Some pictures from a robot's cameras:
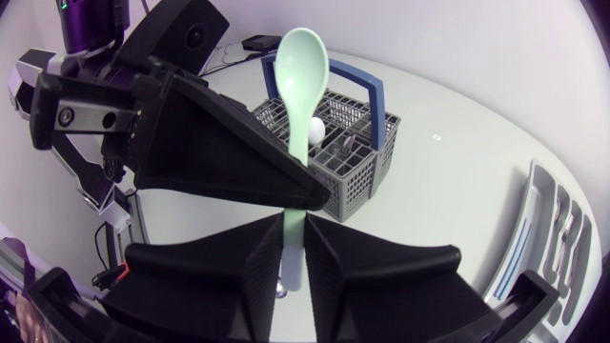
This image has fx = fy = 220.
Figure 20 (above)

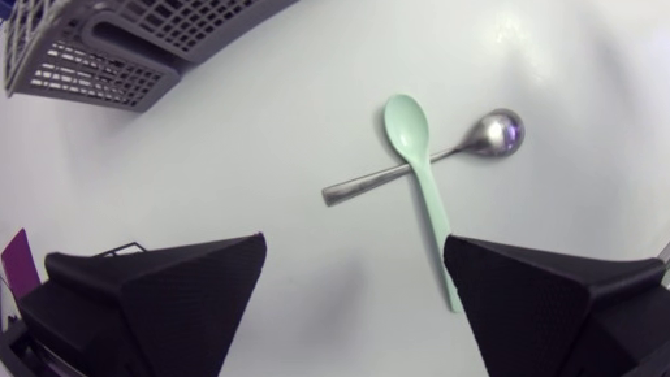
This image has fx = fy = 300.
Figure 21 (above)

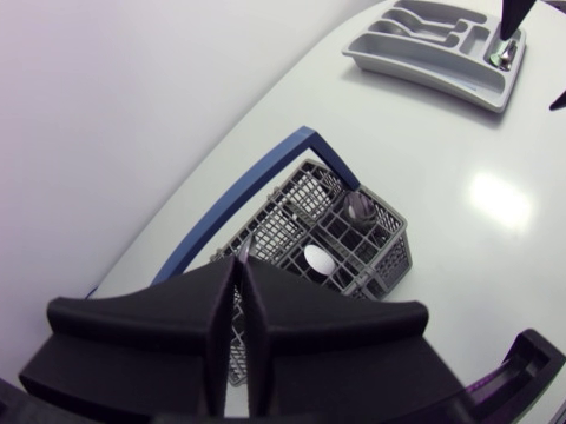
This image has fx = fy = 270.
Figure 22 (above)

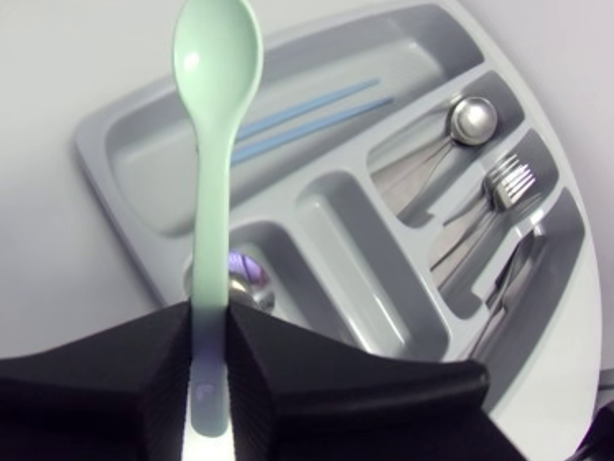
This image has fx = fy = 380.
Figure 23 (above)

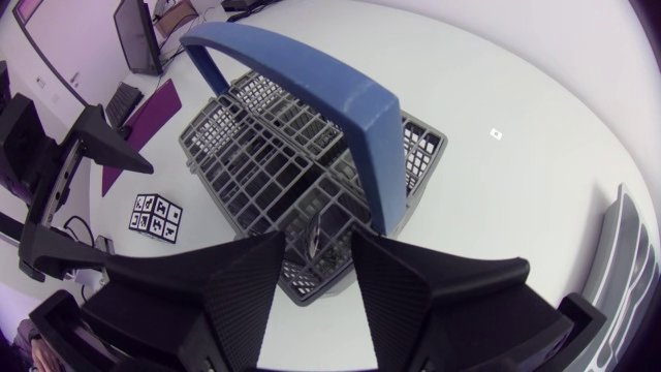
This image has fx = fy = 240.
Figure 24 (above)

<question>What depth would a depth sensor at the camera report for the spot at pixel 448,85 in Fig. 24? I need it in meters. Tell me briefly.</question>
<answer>Around 0.319 metres.</answer>
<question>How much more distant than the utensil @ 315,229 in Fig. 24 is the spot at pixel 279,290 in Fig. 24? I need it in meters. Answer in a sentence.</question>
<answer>It's 0.103 metres deeper.</answer>
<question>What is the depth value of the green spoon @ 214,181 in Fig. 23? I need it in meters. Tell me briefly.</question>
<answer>Somewhere near 0.099 metres.</answer>
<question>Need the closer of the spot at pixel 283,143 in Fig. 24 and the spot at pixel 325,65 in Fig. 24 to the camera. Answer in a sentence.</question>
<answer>The spot at pixel 325,65 in Fig. 24 sits closer.</answer>
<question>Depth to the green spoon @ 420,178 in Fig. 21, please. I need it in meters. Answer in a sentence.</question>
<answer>Its depth is about 0.165 metres.</answer>
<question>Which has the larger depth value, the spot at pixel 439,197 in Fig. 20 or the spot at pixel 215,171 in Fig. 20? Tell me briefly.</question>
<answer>Farther: the spot at pixel 439,197 in Fig. 20</answer>
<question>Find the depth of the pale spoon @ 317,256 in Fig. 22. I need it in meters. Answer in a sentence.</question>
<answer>The depth is 0.218 metres.</answer>
